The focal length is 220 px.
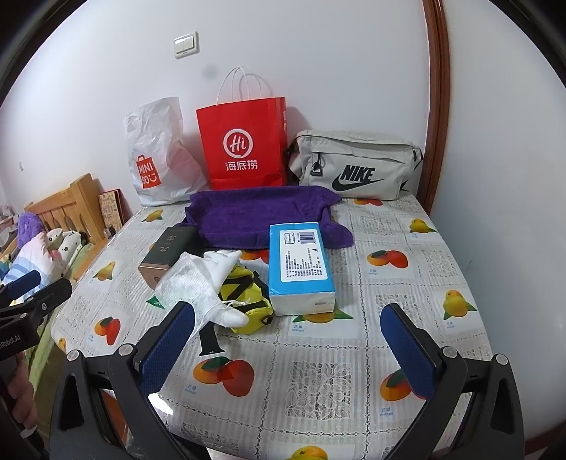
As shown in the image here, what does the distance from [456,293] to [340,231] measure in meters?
0.266

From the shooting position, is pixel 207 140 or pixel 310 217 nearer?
pixel 310 217

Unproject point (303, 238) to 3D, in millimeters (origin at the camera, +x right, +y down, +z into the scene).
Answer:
(34, 13, 361)

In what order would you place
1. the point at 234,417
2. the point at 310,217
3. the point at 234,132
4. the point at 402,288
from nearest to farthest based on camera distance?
the point at 234,417
the point at 402,288
the point at 310,217
the point at 234,132

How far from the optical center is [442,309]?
10.91 inches

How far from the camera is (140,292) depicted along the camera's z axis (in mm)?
349

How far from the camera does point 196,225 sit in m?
0.497

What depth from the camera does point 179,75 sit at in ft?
1.780

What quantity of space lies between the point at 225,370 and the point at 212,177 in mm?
547

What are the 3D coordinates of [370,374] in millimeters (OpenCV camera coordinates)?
(112, 184, 219)

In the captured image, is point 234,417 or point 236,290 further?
point 236,290

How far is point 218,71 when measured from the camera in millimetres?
542

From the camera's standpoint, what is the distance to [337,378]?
22.3cm

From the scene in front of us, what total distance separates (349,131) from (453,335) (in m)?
0.571

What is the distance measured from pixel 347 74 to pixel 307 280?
2.008ft

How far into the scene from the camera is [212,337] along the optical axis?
0.807 ft

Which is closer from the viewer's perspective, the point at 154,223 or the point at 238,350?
the point at 238,350

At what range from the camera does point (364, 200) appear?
0.583 metres

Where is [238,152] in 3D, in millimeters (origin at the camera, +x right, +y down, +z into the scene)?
(-123, -217, 576)

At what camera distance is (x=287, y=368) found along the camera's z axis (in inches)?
9.45

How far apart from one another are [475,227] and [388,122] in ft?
1.380

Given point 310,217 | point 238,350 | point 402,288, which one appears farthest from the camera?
point 310,217

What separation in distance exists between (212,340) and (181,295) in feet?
0.261
